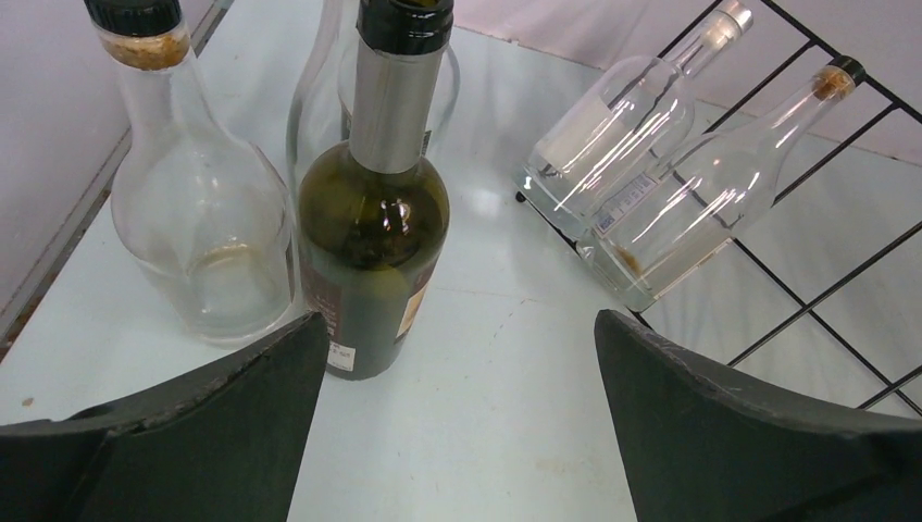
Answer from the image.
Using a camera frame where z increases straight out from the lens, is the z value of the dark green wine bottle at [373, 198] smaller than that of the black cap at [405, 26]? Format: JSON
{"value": "no"}
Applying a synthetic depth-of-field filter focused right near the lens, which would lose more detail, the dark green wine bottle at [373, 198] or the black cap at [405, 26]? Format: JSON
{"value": "the dark green wine bottle"}
